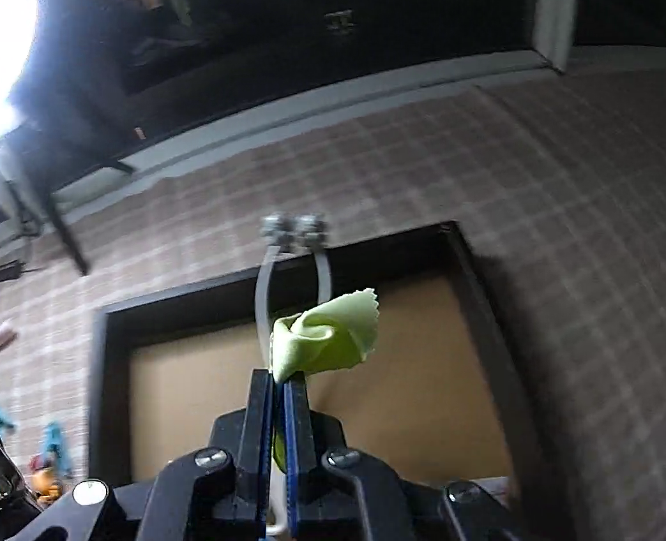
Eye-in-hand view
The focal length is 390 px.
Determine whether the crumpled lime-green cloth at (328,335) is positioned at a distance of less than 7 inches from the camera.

Yes.

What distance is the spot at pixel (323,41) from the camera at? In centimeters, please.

44.5 centimeters.

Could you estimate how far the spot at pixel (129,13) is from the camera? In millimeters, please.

325 millimeters.

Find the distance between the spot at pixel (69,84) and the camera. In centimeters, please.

34.5 centimeters.

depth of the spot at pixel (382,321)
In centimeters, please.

31.1 centimeters.

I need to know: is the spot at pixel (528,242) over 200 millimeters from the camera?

Yes.

